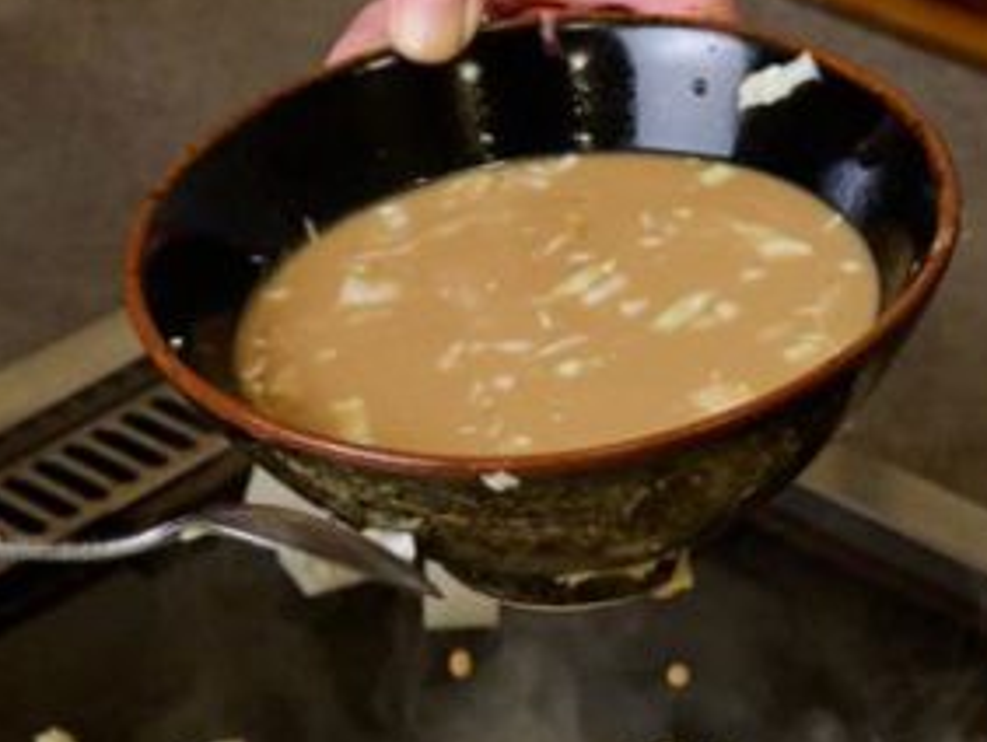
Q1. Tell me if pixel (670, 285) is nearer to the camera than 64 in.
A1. yes

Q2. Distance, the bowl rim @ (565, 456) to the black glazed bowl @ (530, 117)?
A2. 5.7 in

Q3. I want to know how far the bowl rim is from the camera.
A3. 28.3 in

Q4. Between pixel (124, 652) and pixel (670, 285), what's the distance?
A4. 8.3 in

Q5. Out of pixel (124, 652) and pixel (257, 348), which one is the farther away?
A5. pixel (124, 652)

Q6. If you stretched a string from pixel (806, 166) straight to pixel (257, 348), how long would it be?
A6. 4.6 in

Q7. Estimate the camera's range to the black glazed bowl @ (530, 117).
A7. 33.0 in

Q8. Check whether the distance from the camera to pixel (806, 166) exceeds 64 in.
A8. no

